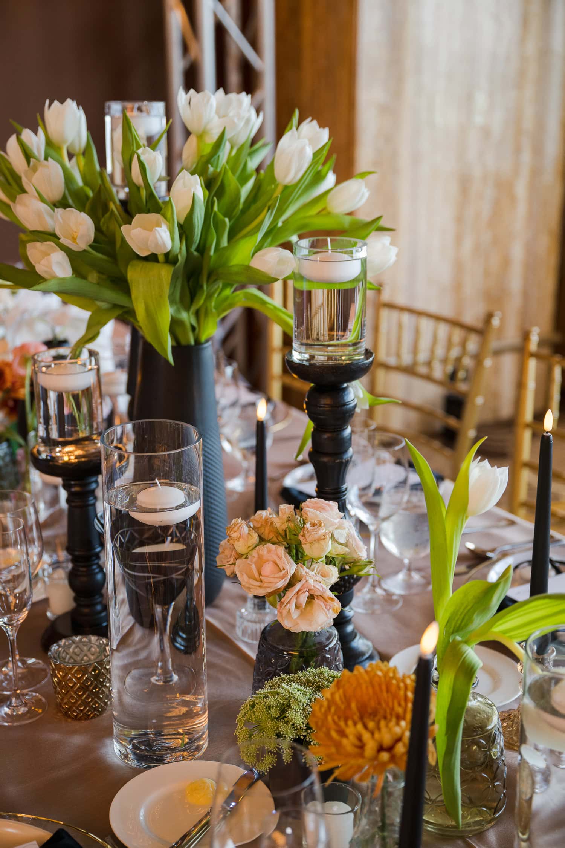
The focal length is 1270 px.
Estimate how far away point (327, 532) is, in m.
1.097
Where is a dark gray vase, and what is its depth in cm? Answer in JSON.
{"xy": [195, 409], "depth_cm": 138.3}
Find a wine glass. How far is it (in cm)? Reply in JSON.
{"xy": [379, 510], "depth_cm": 148.4}
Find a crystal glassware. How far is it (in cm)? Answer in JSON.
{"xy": [154, 590], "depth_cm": 114.0}
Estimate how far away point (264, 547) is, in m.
1.093
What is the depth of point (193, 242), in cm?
129.9
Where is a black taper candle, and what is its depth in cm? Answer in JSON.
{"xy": [543, 513], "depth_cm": 107.5}
